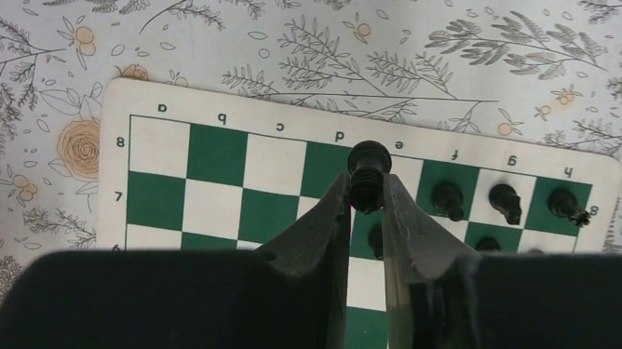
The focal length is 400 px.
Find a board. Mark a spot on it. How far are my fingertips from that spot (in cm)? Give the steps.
Where the fingertips would meet: pixel (368, 180), depth ≈ 14.9 cm
Board: pixel (223, 163), depth ≈ 25.5 cm
Ahead = object depth − fingertip depth = 25.5 − 14.9 = 10.6 cm
Right of the fingertips ≈ -9.3 cm
Down from the fingertips ≈ 0.2 cm
Straight-line distance = √(ahead² + right² + down²) = √(10.6² + (-9.3)² + 0.2²) = 14.1 cm
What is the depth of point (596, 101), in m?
0.251
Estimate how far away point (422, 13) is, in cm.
24.0
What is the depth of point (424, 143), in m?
0.253
